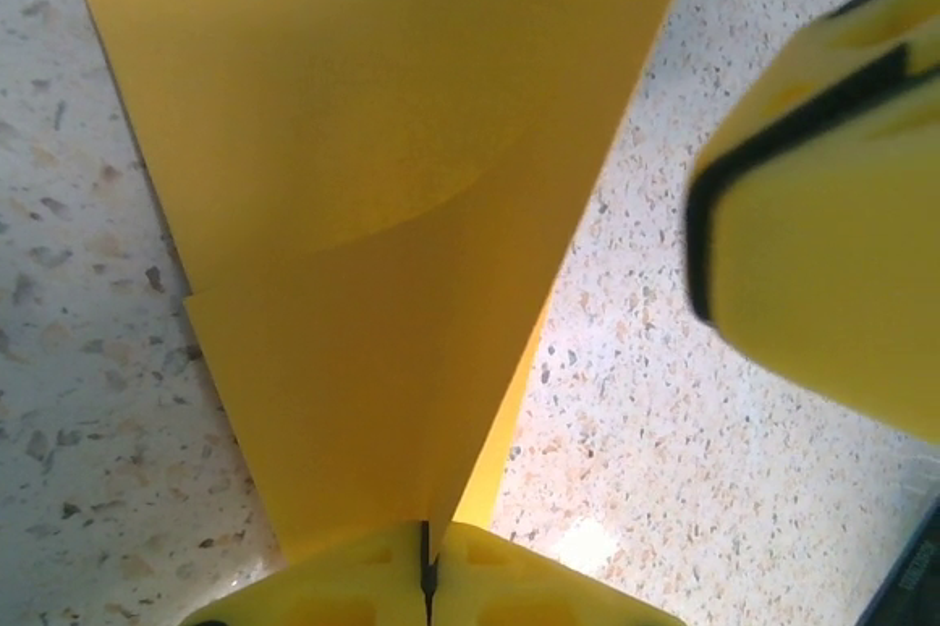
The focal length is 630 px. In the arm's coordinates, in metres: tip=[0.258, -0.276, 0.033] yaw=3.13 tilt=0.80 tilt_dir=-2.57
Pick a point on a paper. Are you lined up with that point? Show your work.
Paper: at (374, 178)
Where the gripper would land if lowered vertically: (383, 531)
Offset right in the image: about 0.001 m
Offset up in the image: about 0.057 m
Image right, in the arm's axes = (cos(yaw), sin(yaw)) = (cos(3.13), sin(3.13)) = (-1.000, 0.012)
Image up, in the arm's axes = (-sin(yaw), cos(yaw)) = (-0.012, -1.000)
Move = offset right * image right + offset up * image up = 0.001 * (-1.000, 0.012) + 0.057 * (-0.012, -1.000) = (-0.002, -0.057) m
Target = tip + move = (0.258, -0.276) + (-0.002, -0.057) = (0.256, -0.333) m
Distance to move = sqrt((-0.002)^2 + (-0.057)^2) = 0.057 m
Lined up (within 0.02 m)? 0.057 >= 0.02, so no
